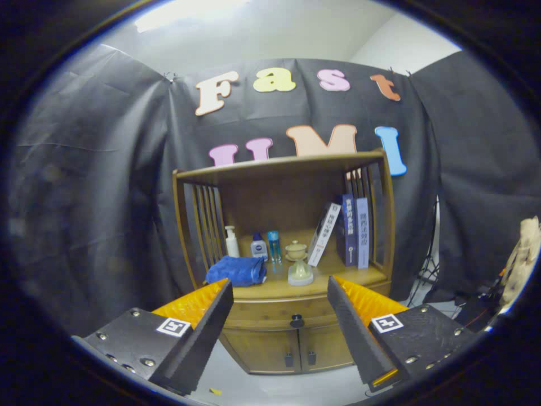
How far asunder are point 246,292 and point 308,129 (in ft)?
2.770

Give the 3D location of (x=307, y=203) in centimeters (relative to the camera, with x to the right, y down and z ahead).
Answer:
(15.3, 0.1, 75.9)

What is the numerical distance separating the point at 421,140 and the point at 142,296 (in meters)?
1.760

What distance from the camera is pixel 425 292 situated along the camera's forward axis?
0.866 meters

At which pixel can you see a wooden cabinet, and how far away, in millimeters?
[283, 344], 407 millimeters

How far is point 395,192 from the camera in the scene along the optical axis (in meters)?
0.787

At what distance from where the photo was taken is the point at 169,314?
0.075 m

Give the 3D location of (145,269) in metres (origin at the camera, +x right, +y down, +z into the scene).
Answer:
(-0.597, 0.346, 0.670)

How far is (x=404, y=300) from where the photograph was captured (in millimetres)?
827

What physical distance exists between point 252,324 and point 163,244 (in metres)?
0.621

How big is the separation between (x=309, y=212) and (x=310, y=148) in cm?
35.9

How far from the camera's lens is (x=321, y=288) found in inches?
17.22

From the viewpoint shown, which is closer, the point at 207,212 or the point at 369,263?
the point at 369,263

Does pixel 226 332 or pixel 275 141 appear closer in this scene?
pixel 226 332

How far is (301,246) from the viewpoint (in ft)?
2.206

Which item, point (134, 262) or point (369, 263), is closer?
point (369, 263)

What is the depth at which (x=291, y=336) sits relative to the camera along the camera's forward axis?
0.401m

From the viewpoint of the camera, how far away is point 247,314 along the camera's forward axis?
0.429 m
